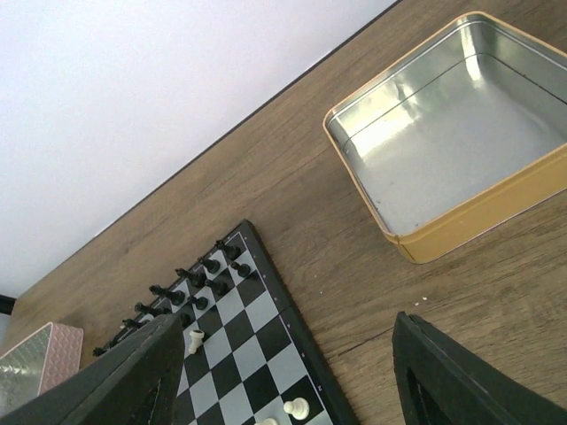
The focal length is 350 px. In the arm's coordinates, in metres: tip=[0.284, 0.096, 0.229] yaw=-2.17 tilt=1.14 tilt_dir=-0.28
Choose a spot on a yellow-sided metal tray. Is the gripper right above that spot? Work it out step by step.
Yellow-sided metal tray: pixel (449, 143)
Where the gripper would land: (459, 407)
Offset right in the picture ≈ 0.051 m, ignoring height (the point only appears left of the landing spot because of the viewpoint)
Offset up in the picture ≈ 0.229 m
Picture right, in the arm's axes = (cos(yaw), sin(yaw)) = (cos(-2.17), sin(-2.17)) = (-0.564, -0.826)
Picture up, in the arm's axes = (-sin(yaw), cos(yaw)) = (0.826, -0.564)
Move = offset right * picture right + offset up * picture up = 0.051 * (-0.564, -0.826) + 0.229 * (0.826, -0.564) = (0.160, -0.171) m
New position = tip + move = (0.284, 0.096) + (0.160, -0.171) = (0.444, -0.075) m
Distance to move = sqrt(0.160^2 + (-0.171)^2) = 0.234 m
Lined up (within 0.02 m)? 0.234 >= 0.02, so no
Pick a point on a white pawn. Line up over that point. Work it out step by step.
White pawn: pixel (298, 407)
Where the gripper would land: (459, 407)
Offset right in the picture ≈ -0.118 m
Offset up in the picture ≈ 0.003 m
Picture right, in the arm's axes = (cos(yaw), sin(yaw)) = (cos(-2.17), sin(-2.17)) = (-0.564, -0.826)
Picture up, in the arm's axes = (-sin(yaw), cos(yaw)) = (0.826, -0.564)
Move = offset right * picture right + offset up * picture up = -0.118 * (-0.564, -0.826) + 0.003 * (0.826, -0.564) = (0.069, 0.096) m
New position = tip + move = (0.284, 0.096) + (0.069, 0.096) = (0.353, 0.192) m
Distance to move = sqrt(0.069^2 + 0.096^2) = 0.118 m
Lined up already (within 0.02 m)? 0.118 >= 0.02, so no
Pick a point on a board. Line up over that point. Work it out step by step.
Board: pixel (259, 360)
Where the gripper would land: (459, 407)
Offset right in the picture ≈ -0.164 m
Offset up in the picture ≈ 0.044 m
Picture right, in the arm's axes = (cos(yaw), sin(yaw)) = (cos(-2.17), sin(-2.17)) = (-0.564, -0.826)
Picture up, in the arm's axes = (-sin(yaw), cos(yaw)) = (0.826, -0.564)
Move = offset right * picture right + offset up * picture up = -0.164 * (-0.564, -0.826) + 0.044 * (0.826, -0.564) = (0.129, 0.111) m
New position = tip + move = (0.284, 0.096) + (0.129, 0.111) = (0.413, 0.207) m
Distance to move = sqrt(0.129^2 + 0.111^2) = 0.170 m
Lined up already (within 0.02 m)? 0.170 >= 0.02, so no
